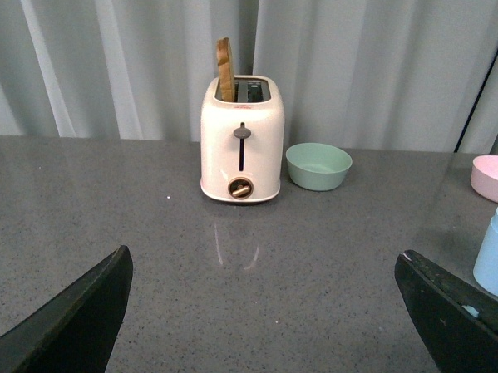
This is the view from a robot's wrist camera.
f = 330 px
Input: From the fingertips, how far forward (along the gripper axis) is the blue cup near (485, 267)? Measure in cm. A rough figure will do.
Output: It's 23cm.
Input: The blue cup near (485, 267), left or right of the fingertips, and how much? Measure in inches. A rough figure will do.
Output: Looks like 12in to the right.
